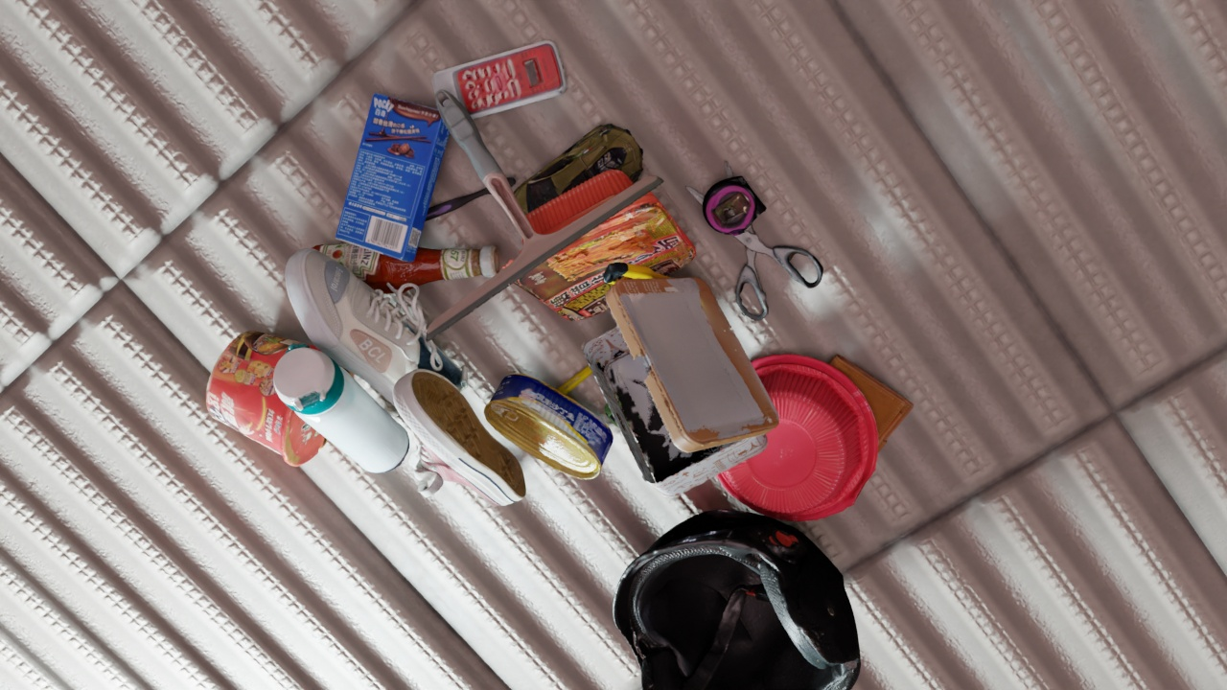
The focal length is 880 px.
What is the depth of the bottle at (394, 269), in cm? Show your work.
Edge pixels: (313, 248), (496, 253)
Actual span across the view ~ 19.8 cm
Apparent span = sqrt((496 - 313)**2 + (253 - 248)**2) = 183 px
Depth = focal length * actual span / apparent span = 880 * 19.8 / 183 = 95.2 cm
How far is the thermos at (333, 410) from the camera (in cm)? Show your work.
Edge pixels: (281, 356), (401, 464)
Actual span across the view ~ 17.1 cm
Apparent span = sqrt((401 - 281)**2 + (464 - 356)**2) = 161 px
Depth = focal length * actual span / apparent span = 880 * 17.1 / 161 = 93.5 cm
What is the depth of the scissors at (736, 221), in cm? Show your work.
Edge pixels: (725, 161), (809, 287)
Actual span across the view ~ 16.1 cm
Apparent span = sqrt((809 - 725)**2 + (287 - 161)**2) = 151 px
Depth = focal length * actual span / apparent span = 880 * 16.1 / 151 = 93.8 cm
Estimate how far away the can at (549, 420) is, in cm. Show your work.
Edge pixels: (494, 392), (604, 459)
Actual span across the view ~ 14.5 cm
Apparent span = sqrt((604 - 494)**2 + (459 - 392)**2) = 129 px
Depth = focal length * actual span / apparent span = 880 * 14.5 / 129 = 98.9 cm
